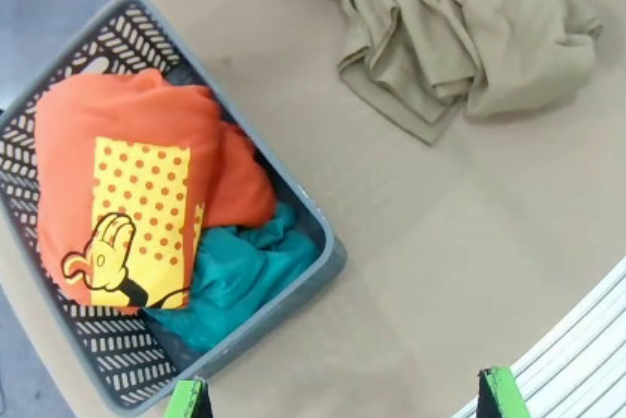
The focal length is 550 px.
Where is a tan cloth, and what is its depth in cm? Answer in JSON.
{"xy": [456, 17], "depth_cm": 44.7}
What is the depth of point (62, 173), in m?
0.388
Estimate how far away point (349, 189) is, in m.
0.500
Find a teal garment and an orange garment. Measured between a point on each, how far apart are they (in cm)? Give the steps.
Teal garment: at (243, 265), depth ≈ 44.4 cm
Orange garment: at (143, 167), depth ≈ 38.9 cm
Gap in the image plane ≈ 10.3 cm
Depth gap = 44.4 - 38.9 = 5.5 cm
Distance = sqrt(gap in the image plane^2 + depth gap^2) = sqrt(10.3^2 + 5.5^2) = 11.7 cm
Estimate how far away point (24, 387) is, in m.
1.512
